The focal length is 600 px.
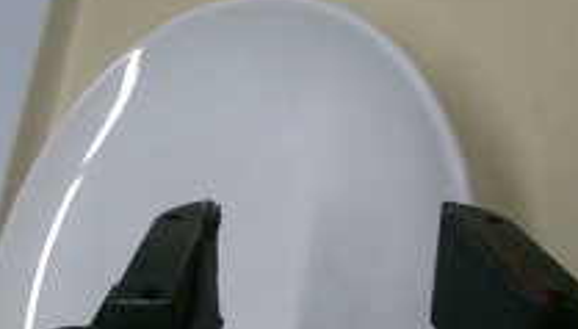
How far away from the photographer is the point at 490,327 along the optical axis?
0.266ft

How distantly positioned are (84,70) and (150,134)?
8.2cm

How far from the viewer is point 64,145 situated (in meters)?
0.265

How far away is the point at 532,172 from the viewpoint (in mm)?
157

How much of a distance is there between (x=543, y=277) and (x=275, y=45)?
0.153 meters

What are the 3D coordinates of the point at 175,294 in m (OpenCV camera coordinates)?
(-0.014, 0.017, 0.074)

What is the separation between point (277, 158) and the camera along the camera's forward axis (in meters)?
0.206

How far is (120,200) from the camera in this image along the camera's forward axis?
245 millimetres

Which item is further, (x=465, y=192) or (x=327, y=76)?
(x=327, y=76)

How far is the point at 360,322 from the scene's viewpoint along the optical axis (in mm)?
166

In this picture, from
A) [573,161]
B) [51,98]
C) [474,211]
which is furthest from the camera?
[51,98]

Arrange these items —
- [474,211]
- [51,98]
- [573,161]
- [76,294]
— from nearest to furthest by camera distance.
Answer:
[474,211], [573,161], [76,294], [51,98]

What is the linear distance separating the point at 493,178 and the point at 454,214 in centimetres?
7.0

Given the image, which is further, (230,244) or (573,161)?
(230,244)

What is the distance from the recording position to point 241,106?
0.222 m

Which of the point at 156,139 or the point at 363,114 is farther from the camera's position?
the point at 156,139

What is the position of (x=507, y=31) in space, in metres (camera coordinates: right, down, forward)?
(0.062, -0.038, 0.177)

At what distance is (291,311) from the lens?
0.597 ft

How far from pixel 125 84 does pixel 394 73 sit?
0.126m

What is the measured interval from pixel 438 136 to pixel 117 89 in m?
0.149

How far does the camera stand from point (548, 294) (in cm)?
7.2

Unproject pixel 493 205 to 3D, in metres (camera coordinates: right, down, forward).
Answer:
(0.054, 0.011, 0.159)

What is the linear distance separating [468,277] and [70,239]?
20.3 centimetres
